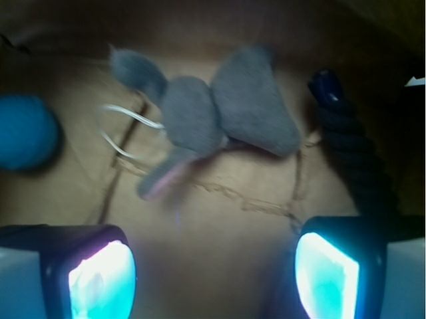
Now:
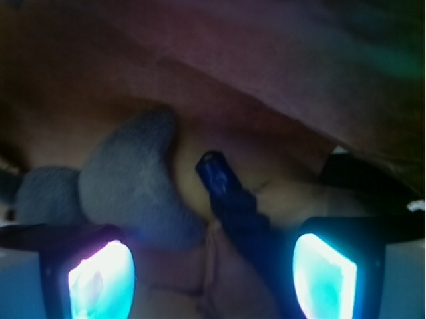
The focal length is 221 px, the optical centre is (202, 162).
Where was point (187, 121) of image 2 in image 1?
[283, 56]
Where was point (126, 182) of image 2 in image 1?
[254, 80]
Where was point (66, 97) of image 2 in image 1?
[183, 38]
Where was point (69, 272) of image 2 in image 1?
on the gripper
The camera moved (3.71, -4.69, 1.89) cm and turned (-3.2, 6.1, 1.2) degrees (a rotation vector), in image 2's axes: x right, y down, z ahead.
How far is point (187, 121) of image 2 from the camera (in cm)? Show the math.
Same point in image 1: (283, 56)
Lens distortion: small
With the camera's turn undone = (283, 56) rotated by (3.2, -6.1, -1.2) degrees = (257, 43)
Disparity in y = 43 - 121 = -78 px
Pixels from centre = 43 - 162 = -119 px
Depth = (focal length × move down - pixels from centre × move ahead) / disparity = (221 × (-4.69) - (-119) × 1.89) / (-78) = (-1036.49 - (-224.91)) / (-78) = -811.58 / (-78) = 10.4 cm
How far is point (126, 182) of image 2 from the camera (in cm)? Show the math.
Same point in image 1: (254, 80)
Lens distortion: small
With the camera's turn undone = (254, 80) rotated by (3.2, -6.1, -1.2) degrees = (229, 67)
Disparity in y = 67 - 182 = -115 px
Pixels from centre = 67 - 162 = -95 px
Depth = (focal length × move down - pixels from centre × move ahead) / disparity = (221 × (-4.69) - (-95) × 1.89) / (-115) = (-1036.49 - (-179.55)) / (-115) = -856.94 / (-115) = 7.5 cm
